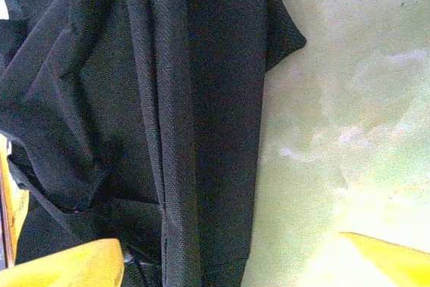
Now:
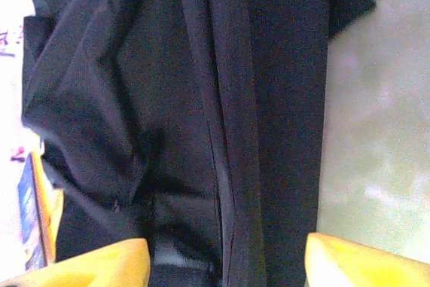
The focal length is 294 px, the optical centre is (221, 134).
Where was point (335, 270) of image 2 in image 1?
on the gripper
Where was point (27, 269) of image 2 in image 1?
out of view
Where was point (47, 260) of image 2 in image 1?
[8, 261]
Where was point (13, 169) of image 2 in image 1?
out of view
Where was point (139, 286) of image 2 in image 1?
on the gripper
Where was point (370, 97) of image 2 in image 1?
[282, 77]
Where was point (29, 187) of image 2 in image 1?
out of view
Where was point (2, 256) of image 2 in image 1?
out of view
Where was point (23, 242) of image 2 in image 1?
out of view
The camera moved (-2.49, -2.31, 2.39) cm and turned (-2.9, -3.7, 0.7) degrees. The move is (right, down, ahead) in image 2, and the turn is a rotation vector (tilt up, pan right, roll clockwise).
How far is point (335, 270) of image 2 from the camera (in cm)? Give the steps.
Same point in image 1: it moves with the camera, so can't triangulate
Depth by eye ≈ 7.0 cm
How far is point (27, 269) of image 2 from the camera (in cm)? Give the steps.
Same point in image 1: out of view, so can't triangulate
Depth by eye ≈ 54.4 cm
